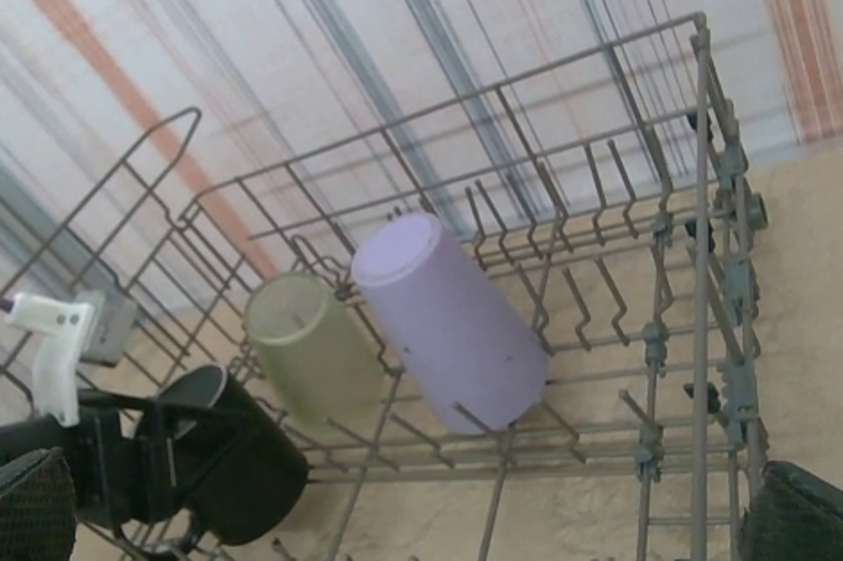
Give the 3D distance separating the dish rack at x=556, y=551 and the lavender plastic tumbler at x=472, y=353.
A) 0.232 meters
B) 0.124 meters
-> B
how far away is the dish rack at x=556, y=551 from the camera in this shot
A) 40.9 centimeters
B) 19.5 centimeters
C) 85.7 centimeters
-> A
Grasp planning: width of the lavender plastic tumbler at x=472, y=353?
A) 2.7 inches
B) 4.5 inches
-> A
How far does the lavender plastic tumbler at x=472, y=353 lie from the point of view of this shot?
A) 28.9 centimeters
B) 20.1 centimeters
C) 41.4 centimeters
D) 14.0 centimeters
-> C
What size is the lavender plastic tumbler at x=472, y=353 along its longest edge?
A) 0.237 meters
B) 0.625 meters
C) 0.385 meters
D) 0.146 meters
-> D
